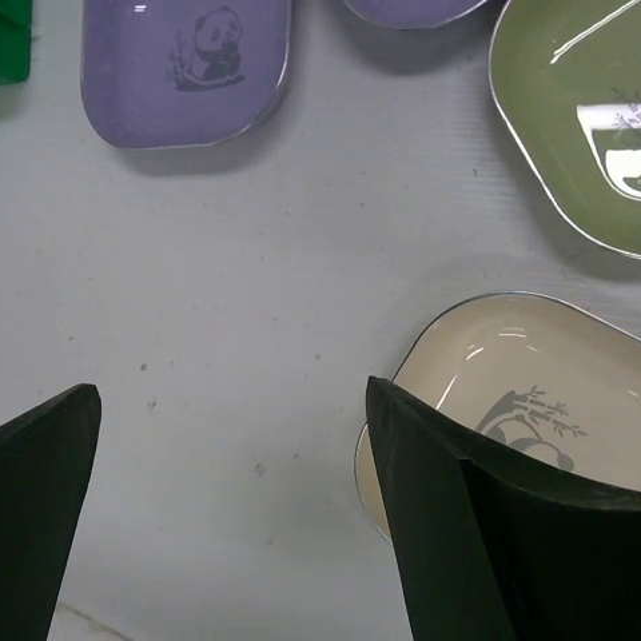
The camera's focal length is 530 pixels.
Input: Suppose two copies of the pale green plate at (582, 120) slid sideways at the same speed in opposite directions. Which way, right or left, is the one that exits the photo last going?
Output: left
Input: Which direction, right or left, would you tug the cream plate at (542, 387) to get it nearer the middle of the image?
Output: left
